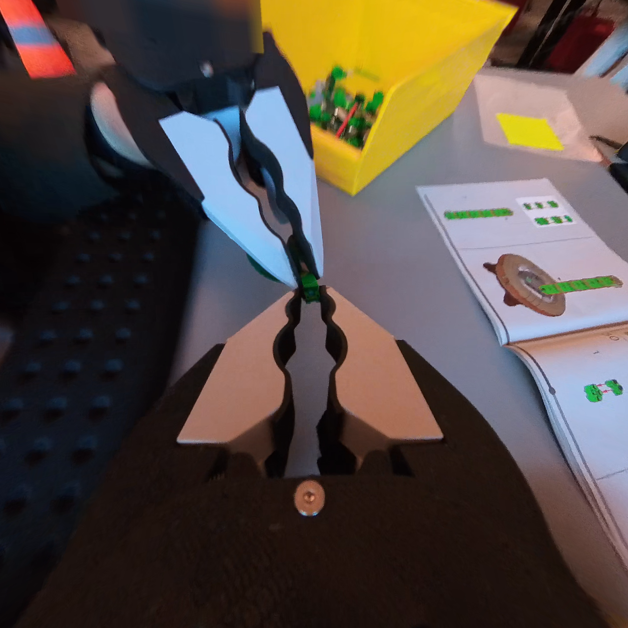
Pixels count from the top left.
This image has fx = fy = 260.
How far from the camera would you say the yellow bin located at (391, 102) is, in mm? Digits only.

203

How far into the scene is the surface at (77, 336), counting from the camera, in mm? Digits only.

172

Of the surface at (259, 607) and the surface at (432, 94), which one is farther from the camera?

surface at (432, 94)

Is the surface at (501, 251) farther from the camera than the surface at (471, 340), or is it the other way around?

surface at (501, 251)

